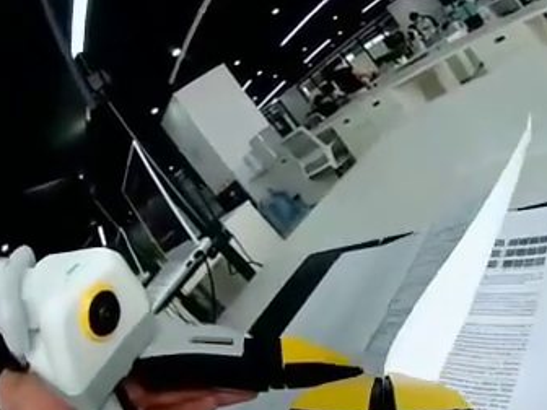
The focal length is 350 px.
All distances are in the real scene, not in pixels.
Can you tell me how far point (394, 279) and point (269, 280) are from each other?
0.351m

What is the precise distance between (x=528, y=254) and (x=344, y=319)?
0.633ft

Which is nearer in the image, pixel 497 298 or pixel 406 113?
pixel 497 298

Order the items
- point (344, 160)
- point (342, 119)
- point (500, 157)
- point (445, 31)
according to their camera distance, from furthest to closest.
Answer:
point (445, 31) > point (344, 160) > point (342, 119) > point (500, 157)

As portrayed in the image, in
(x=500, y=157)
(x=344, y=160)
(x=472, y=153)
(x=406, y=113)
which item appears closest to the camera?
(x=500, y=157)

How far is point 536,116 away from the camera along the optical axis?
1.258 feet

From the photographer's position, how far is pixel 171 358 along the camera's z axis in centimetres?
17.9

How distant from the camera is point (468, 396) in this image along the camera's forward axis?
15.3 centimetres

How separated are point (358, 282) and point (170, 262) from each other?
55.7 centimetres

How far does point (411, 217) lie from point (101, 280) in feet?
1.258

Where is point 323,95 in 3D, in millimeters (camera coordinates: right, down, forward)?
(722, -1755, 5263)

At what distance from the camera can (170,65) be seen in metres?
4.249

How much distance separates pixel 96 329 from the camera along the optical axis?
14.0 cm

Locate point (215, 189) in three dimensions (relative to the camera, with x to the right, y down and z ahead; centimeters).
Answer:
(-86.9, -23.2, 507.6)

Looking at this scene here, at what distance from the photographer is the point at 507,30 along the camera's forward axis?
158.2cm

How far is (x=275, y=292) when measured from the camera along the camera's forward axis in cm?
56.5

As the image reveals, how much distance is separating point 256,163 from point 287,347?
4.316 meters

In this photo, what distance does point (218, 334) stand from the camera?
19.9 cm

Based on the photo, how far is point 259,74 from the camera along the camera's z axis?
18.909 feet

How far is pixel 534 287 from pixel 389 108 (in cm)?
255.3

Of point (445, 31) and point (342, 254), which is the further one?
point (445, 31)

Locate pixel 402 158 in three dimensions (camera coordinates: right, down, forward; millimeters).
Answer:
(265, -100, 673)

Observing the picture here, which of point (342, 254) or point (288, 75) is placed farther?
point (288, 75)
